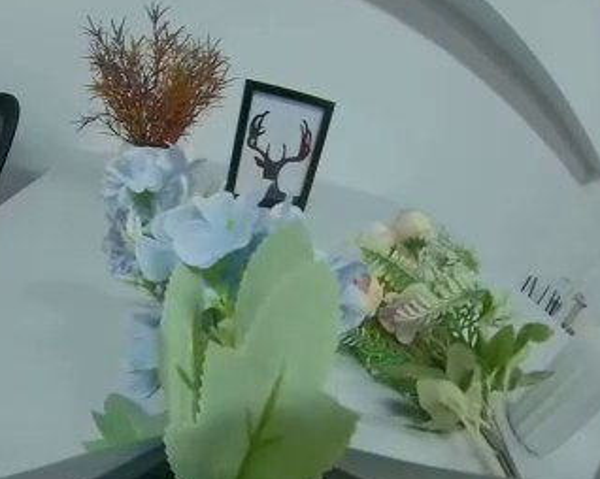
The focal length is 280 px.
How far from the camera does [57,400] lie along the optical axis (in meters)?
0.098

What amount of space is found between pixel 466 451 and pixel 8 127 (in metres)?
0.780

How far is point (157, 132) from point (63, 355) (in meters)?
0.345

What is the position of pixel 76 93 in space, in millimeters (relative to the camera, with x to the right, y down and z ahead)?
(-499, -386, 532)

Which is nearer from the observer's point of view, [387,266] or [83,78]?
[387,266]

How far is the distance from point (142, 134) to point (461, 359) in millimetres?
434

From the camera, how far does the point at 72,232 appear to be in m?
0.249

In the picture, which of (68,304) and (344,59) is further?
(344,59)

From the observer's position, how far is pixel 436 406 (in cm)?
14.9

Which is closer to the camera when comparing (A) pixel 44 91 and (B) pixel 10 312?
(B) pixel 10 312

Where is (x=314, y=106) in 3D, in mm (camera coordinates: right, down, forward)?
(29, -220, 476)

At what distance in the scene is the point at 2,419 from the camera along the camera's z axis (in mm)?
73

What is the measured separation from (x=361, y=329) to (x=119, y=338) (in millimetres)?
173

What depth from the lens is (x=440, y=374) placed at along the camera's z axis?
165 millimetres

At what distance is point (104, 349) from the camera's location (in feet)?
0.463

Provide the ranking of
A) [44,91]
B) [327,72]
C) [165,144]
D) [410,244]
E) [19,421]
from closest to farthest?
1. [19,421]
2. [410,244]
3. [165,144]
4. [44,91]
5. [327,72]

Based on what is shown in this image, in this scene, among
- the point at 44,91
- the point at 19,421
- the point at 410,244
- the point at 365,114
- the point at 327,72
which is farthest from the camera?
the point at 365,114

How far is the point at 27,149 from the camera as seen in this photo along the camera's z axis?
1.684 feet

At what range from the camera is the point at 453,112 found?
1022 millimetres

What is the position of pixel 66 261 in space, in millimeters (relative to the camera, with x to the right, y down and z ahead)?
(-210, 11, 204)

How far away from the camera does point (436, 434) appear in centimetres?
17.4

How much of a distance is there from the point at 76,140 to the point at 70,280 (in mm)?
599

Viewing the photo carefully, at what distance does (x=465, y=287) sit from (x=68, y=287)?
0.288 metres
